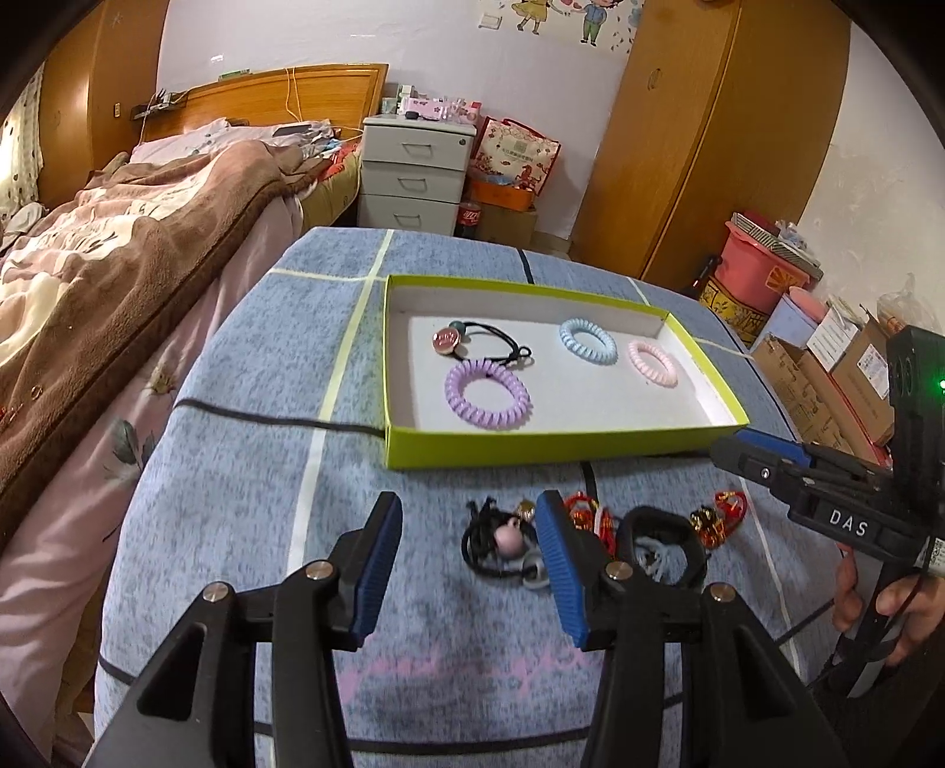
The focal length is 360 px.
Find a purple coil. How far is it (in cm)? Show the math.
Location: (473, 369)
Endpoints: (449, 371), (524, 419)
Size in pixels = √((524 - 449)² + (419 - 371)²) = 89 px
Real size ≈ 5.6 cm
Distance from the camera = focal length × real size / size in pixels = 360 × 5.6 / 89 = 22.7 cm
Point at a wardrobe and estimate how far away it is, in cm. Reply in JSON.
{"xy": [723, 147], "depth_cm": 66.1}
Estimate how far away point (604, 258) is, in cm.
132.0
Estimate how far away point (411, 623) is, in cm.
13.6
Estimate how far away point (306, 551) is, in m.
0.145
